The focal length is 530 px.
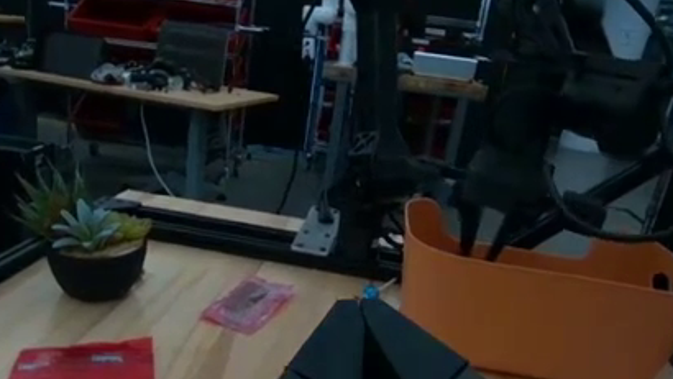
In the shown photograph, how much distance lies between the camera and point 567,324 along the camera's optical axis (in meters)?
0.475

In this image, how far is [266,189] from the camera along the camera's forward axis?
351.3cm

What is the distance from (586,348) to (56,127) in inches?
147.63

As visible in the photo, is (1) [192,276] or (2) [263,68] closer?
(1) [192,276]

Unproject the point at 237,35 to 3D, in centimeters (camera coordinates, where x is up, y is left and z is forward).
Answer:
(92.2, 60.2, 324.0)

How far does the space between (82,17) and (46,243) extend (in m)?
3.328

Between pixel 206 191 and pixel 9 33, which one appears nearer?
pixel 206 191

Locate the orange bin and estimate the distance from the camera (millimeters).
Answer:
(547,319), 475 millimeters

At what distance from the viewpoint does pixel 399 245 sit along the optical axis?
0.694 metres

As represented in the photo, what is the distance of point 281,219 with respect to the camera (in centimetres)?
82.3

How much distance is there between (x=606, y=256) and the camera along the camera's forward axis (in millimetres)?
616

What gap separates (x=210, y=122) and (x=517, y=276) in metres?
2.654

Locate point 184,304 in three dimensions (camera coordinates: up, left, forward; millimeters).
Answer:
(-123, 163, 552)

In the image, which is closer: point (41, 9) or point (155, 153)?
point (155, 153)

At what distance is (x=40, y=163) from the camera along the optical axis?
2.161 meters

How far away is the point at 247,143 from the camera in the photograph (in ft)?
12.280

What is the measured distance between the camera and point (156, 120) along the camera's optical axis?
311.2 cm

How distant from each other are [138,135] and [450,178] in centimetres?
297.3
